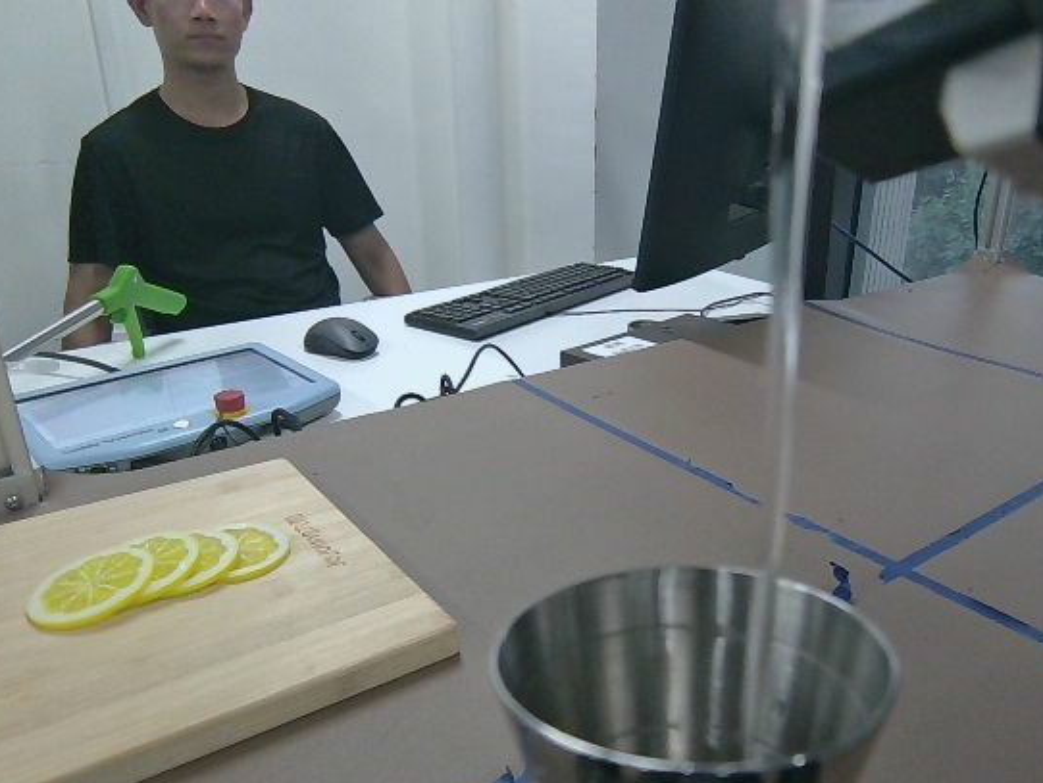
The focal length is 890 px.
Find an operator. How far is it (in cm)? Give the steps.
Pixel: (210, 183)
Edges: (76, 167), (356, 167)
Span in pixels = 356 − 76 = 280 px
Physical span ≈ 48.6 cm
Depth = focal length × physical span / span in pixels = 890 × 48.6 / 280 = 154.5 cm
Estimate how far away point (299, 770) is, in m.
0.365
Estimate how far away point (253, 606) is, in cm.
43.9
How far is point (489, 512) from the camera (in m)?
0.571
